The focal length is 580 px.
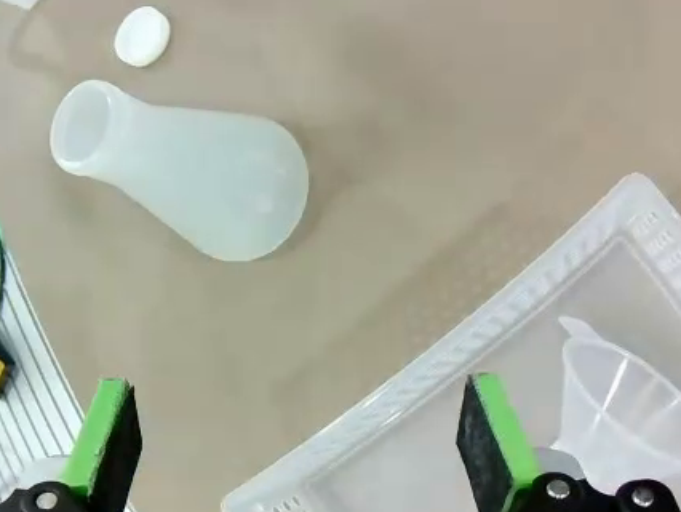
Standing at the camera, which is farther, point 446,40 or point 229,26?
point 229,26

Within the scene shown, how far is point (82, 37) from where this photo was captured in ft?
1.65

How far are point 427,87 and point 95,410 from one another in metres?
0.31

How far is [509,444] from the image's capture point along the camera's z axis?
11.0cm

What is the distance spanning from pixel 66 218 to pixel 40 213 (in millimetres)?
39

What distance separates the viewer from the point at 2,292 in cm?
71.0

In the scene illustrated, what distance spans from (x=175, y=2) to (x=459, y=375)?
38.6 centimetres

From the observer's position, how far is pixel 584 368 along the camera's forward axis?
318 millimetres

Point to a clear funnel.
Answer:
(637, 404)

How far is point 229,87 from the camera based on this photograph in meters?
0.43

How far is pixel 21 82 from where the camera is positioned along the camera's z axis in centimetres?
53.5

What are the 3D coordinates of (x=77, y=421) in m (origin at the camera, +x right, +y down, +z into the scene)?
(-0.316, 0.205, 0.634)

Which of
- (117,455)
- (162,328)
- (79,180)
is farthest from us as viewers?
(79,180)

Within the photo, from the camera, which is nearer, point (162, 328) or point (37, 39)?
point (162, 328)

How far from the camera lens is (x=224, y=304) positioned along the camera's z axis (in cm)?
41.1

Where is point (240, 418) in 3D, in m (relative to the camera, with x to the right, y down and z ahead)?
(-0.069, 0.116, 0.396)

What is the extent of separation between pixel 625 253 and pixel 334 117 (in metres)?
0.21

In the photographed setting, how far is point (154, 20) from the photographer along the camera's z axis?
0.46 meters
